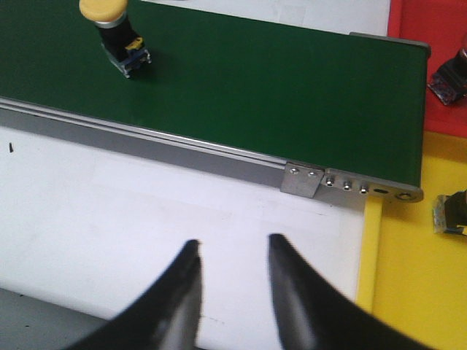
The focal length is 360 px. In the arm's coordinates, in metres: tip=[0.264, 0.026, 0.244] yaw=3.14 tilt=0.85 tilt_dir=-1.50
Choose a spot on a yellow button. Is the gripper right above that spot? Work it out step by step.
Yellow button: pixel (107, 14)
Going straight down, the gripper lands at: (261, 323)
Offset right in the image: about -0.099 m
Offset up in the image: about 0.211 m
Image right, in the arm's axes = (cos(yaw), sin(yaw)) = (cos(3.14), sin(3.14)) = (-1.000, 0.002)
Image up, in the arm's axes = (-sin(yaw), cos(yaw)) = (-0.002, -1.000)
Move = offset right * image right + offset up * image up = -0.099 * (-1.000, 0.002) + 0.211 * (-0.002, -1.000) = (0.099, -0.211) m
Goal = tip + move = (0.264, 0.026) + (0.099, -0.211) = (0.363, -0.185) m
Distance to move = sqrt(0.099^2 + (-0.211)^2) = 0.233 m
Lined up (within 0.02 m)? 0.233 >= 0.02, so no
